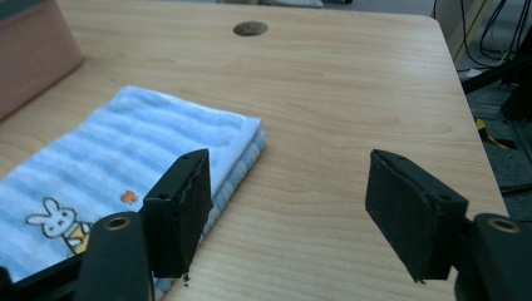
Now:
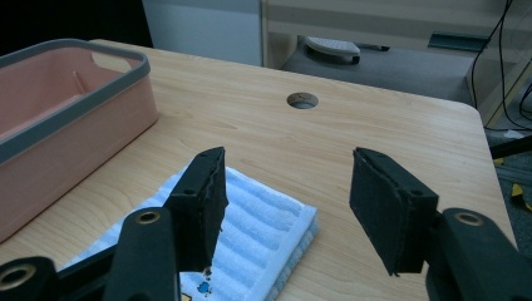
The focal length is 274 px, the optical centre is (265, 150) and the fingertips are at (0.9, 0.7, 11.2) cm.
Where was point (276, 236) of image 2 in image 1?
[215, 153]
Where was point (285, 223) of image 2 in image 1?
[225, 138]
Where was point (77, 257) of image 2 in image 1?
out of view
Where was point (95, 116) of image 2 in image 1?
out of view
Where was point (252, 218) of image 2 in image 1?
[189, 141]
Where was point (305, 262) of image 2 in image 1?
[252, 179]
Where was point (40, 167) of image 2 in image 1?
out of view
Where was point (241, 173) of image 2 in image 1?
[175, 97]
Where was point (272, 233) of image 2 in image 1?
[211, 151]
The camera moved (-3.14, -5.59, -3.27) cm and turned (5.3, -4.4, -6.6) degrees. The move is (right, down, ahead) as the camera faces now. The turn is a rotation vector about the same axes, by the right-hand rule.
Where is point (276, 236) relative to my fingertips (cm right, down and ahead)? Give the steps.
Match in image 1: (215, 153)
Lens distortion: small
With the camera's turn undone = (215, 153) rotated by (-5.3, 4.4, 6.6) degrees = (235, 174)
Shift in y = 174 - 236 = -62 px
Pixels from centre = 174 - 150 = 24 px
Depth = (focal length × move down - pixels from centre × move ahead) / shift = (274 × (-5.59) - 24 × (-3.27)) / (-62) = (-1531.66 - (-78.48)) / (-62) = -1453.18 / (-62) = 23.4 cm
Right of the camera = (x - centre x) × depth / focal length = (276 - 265) × 23.4 / 274 = 0.9 cm
Down from the camera = (y - centre y) × depth / focal length = (236 - 150) × 23.4 / 274 = 7.3 cm
Offset = (right, down, depth) - fingertips = (0.9, 7.3, 23.4) - (0.9, 0.7, 11.2) = (0.0, 6.6, 12.2) cm
Would closing now pinch that exact spot? no
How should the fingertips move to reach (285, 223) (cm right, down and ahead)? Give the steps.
Match in image 1: (225, 138)
Lens distortion: small
With the camera's turn undone = (225, 138) rotated by (-5.3, 4.4, 6.6) degrees = (246, 160)
Shift in y = 160 - 223 = -63 px
Pixels from centre = 160 - 150 = 10 px
Depth = (focal length × move down - pixels from centre × move ahead) / shift = (274 × (-5.59) - 10 × (-3.27)) / (-63) = (-1531.66 - (-32.7)) / (-63) = -1498.96 / (-63) = 23.8 cm
Right of the camera = (x - centre x) × depth / focal length = (285 - 265) × 23.8 / 274 = 1.7 cm
Down from the camera = (y - centre y) × depth / focal length = (223 - 150) × 23.8 / 274 = 6.3 cm
Offset = (right, down, depth) - fingertips = (1.7, 6.3, 23.8) - (0.9, 0.7, 11.2) = (0.8, 5.6, 12.6) cm
Would closing now pinch that exact spot? no
